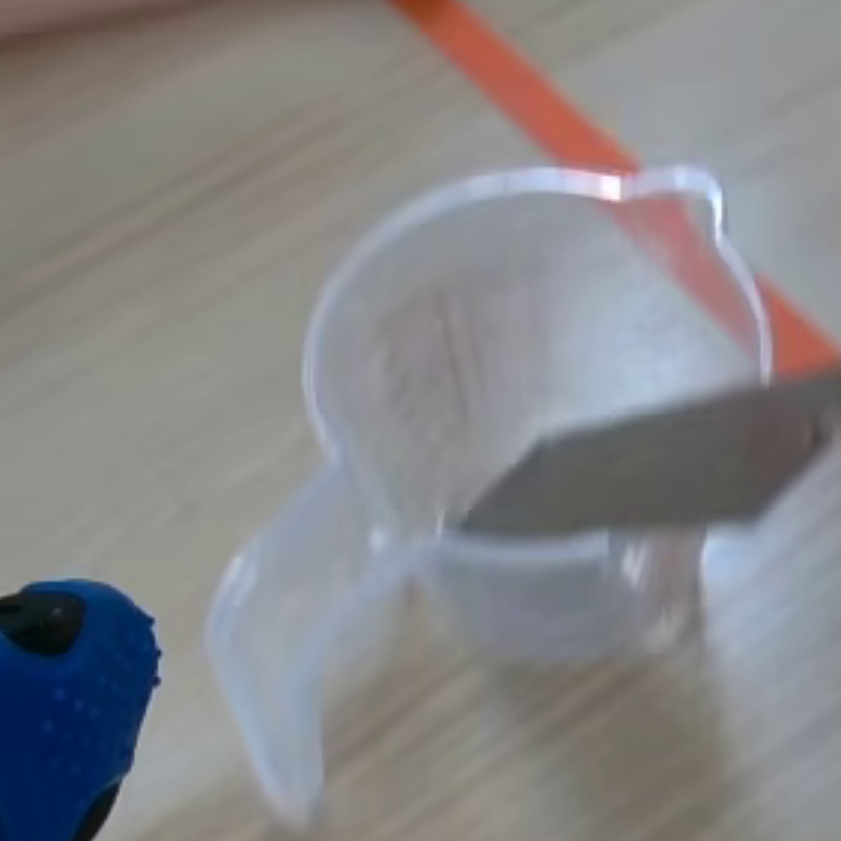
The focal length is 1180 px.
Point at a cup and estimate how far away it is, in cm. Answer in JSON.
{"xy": [520, 305], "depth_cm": 27.3}
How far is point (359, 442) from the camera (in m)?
0.234
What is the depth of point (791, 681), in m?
0.289
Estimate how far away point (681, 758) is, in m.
0.281
